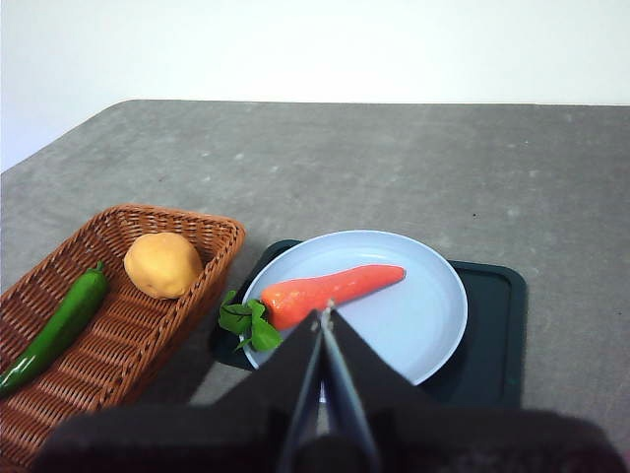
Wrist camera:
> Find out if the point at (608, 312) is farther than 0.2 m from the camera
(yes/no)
Yes.
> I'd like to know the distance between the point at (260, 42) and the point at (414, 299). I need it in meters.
0.584 m.
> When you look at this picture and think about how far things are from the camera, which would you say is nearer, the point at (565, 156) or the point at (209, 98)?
The point at (565, 156).
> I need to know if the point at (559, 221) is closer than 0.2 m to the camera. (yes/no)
No.
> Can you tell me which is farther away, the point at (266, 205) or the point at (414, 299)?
The point at (266, 205).
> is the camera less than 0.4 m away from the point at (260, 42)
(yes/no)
No.
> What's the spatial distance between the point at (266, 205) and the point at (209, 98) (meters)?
0.432 m.
